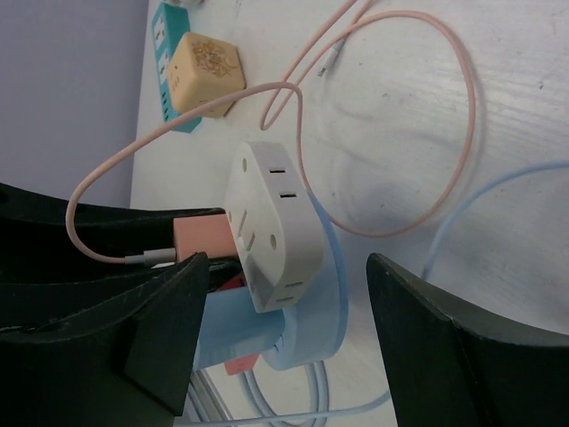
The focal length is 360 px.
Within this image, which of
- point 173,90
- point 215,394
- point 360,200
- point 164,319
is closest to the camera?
point 164,319

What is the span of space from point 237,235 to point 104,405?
10.3 cm

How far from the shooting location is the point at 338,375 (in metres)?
0.266

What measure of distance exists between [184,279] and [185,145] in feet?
1.278

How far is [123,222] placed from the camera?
0.187 metres

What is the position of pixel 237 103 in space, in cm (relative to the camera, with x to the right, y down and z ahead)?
(-4.9, -11.4, 36.7)

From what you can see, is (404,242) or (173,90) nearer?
(404,242)

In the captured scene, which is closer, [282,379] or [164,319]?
[164,319]

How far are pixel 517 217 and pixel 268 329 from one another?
5.14 inches

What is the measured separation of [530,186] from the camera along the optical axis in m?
0.163

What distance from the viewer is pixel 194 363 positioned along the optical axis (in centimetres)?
15.6

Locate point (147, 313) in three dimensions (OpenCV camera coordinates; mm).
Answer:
(-33, 24, 85)

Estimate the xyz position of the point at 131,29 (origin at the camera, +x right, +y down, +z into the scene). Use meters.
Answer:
(-0.260, -0.314, 0.605)

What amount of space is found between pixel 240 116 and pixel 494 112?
0.245 m

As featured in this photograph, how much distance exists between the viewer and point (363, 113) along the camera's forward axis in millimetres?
240

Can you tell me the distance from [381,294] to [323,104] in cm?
18.2

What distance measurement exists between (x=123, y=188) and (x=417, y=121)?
2.138ft

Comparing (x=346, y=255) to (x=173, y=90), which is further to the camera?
(x=173, y=90)

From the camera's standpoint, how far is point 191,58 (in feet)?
1.055

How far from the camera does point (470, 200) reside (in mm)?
181

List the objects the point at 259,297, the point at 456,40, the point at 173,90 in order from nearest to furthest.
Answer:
the point at 259,297
the point at 456,40
the point at 173,90

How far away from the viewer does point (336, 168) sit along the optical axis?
0.856ft

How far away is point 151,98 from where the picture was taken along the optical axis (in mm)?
575
